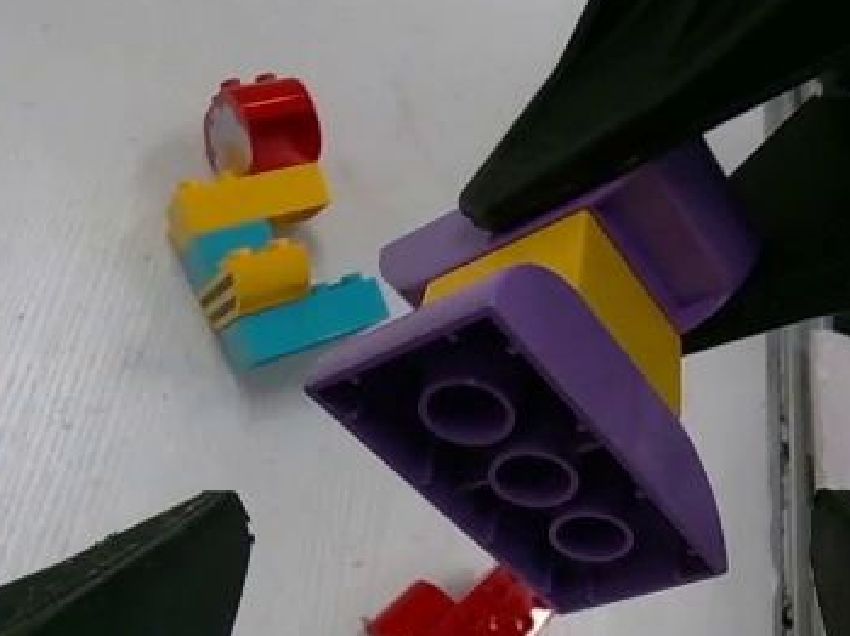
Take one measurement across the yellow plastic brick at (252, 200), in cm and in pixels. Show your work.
Actual size ≈ 6.7 cm
Opposite edges: (170, 217), (327, 186)
Apparent size = √((327 − 170)² + (217 − 186)²) = 160 px
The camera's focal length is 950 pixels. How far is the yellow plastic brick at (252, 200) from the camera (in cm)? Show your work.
Depth = focal length × actual size ÷ apparent size = 950 × 6.7 ÷ 160 = 39.8 cm
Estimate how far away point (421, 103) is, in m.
0.506
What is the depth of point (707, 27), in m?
0.144
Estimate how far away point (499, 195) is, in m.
0.153
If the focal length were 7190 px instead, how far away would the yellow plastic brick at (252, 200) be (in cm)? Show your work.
Depth = focal length × actual size ÷ apparent size = 7190 × 6.7 ÷ 160 = 301.1 cm
